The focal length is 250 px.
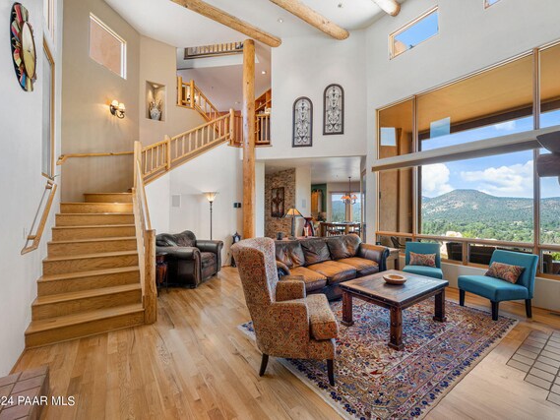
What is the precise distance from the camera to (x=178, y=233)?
217 inches

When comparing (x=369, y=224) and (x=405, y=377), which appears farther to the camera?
(x=369, y=224)

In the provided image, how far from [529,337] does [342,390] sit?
2347 millimetres

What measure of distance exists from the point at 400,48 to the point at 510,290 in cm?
496

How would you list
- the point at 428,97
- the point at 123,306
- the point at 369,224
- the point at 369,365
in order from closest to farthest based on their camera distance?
the point at 369,365 → the point at 123,306 → the point at 428,97 → the point at 369,224

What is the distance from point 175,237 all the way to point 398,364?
442 centimetres

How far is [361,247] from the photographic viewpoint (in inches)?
191

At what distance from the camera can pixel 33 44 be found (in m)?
2.70

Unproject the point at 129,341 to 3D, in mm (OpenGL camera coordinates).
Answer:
(-1581, -1393, -2704)

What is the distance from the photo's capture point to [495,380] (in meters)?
1.94

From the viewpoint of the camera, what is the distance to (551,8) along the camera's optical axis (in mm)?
3083

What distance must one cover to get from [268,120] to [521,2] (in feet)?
16.6

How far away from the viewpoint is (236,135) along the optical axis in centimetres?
681

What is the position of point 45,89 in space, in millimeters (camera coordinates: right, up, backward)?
(-3197, 1665, -3564)

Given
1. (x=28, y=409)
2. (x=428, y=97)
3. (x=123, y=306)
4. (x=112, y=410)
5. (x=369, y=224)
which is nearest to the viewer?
(x=28, y=409)

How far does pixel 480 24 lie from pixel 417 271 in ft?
13.5

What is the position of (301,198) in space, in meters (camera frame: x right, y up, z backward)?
(0.75, 0.40, -8.19)

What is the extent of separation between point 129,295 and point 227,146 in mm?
4288

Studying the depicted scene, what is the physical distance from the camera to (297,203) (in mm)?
8088

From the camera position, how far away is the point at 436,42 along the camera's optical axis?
4.39 m

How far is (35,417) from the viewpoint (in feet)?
5.12

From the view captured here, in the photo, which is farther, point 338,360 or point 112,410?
point 338,360
